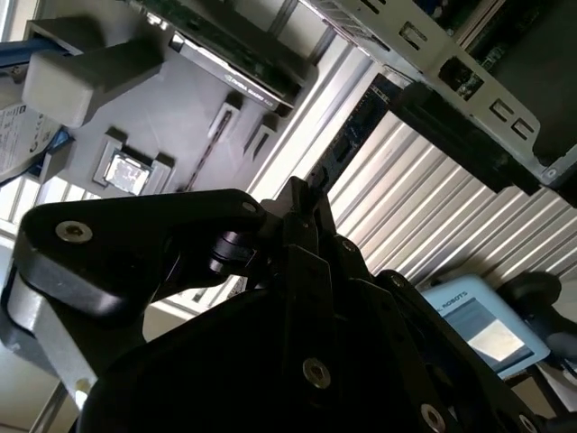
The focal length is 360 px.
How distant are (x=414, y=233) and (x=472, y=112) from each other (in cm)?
25.5

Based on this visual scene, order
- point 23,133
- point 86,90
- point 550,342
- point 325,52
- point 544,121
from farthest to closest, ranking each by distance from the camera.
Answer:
point 550,342 → point 325,52 → point 23,133 → point 544,121 → point 86,90

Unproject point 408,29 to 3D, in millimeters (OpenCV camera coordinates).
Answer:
(48, -73, 138)

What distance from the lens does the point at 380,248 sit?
40.6 cm

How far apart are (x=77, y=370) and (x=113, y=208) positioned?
35 mm

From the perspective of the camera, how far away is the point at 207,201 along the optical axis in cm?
10.2

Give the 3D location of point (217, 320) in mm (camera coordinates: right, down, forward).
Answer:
(-15, 22, 75)

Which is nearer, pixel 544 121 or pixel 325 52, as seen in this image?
pixel 544 121

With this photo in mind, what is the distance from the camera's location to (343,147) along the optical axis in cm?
13.3

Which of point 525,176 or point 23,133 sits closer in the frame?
point 525,176

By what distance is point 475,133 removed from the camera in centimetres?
18.1

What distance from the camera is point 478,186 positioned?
0.365m

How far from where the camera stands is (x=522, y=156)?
167mm

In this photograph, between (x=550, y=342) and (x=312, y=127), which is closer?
(x=312, y=127)

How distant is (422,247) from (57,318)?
39.4cm

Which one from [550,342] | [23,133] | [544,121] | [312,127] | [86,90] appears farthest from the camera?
[550,342]

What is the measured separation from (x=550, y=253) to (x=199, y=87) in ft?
1.411

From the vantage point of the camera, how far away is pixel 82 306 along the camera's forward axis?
0.066 meters

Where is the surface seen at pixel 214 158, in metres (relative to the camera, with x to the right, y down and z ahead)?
(-0.070, -0.054, 0.338)

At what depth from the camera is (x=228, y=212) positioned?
0.333 feet

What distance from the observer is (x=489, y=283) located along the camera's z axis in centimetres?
43.6

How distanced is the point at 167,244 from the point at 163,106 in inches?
10.33

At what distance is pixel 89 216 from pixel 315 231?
6.7cm
